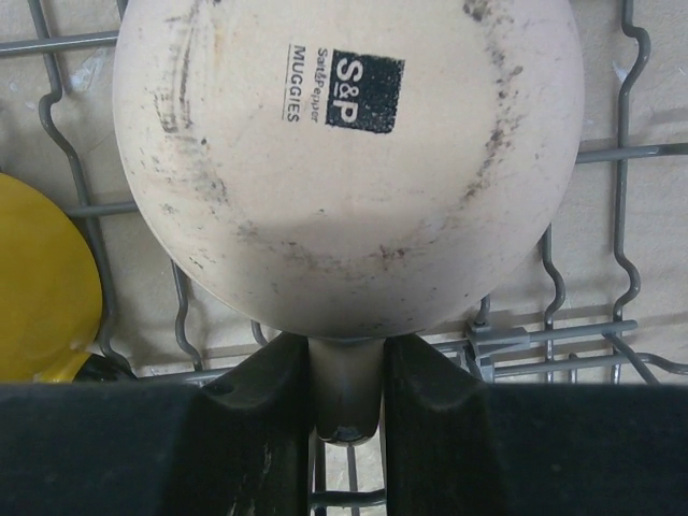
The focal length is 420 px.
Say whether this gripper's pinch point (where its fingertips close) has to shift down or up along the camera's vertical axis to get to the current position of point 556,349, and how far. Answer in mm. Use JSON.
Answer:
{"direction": "down", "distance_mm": 21}

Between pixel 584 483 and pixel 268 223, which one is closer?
pixel 584 483

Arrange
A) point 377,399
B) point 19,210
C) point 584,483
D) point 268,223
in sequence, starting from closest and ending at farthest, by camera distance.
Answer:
point 584,483
point 268,223
point 377,399
point 19,210

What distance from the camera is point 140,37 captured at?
71 mm

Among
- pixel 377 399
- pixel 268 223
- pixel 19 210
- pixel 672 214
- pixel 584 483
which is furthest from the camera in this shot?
pixel 672 214

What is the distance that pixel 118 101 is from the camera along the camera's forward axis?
76mm

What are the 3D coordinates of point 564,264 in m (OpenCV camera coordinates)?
(0.086, 0.000, 0.170)

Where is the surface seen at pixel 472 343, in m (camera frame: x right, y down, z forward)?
(0.049, 0.032, 0.172)

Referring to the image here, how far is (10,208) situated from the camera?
13.3 cm

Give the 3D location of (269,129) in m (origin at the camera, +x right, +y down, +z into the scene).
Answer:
(-0.013, -0.022, 0.068)

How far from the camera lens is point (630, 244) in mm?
168

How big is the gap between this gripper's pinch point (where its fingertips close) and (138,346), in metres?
0.092

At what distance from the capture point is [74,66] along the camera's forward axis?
14.7 centimetres

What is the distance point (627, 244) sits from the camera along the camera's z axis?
16.8 centimetres

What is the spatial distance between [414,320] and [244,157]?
4.5 cm

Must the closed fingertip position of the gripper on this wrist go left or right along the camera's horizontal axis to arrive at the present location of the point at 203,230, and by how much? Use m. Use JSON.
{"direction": "left", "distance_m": 0.025}

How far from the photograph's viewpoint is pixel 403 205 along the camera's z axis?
7.1cm

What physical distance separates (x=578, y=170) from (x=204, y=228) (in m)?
0.145

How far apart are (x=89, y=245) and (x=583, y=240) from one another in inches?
7.64

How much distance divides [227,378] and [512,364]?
0.448ft

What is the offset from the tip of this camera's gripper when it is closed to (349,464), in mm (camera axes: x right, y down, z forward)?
(1, 75, 39)

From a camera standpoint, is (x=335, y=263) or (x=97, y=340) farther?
(x=97, y=340)

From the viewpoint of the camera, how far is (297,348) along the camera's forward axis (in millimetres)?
99

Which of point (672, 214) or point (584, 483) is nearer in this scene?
point (584, 483)

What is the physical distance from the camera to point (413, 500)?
0.075 meters

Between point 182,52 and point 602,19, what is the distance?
0.494ft

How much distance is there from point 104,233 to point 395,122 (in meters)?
0.140
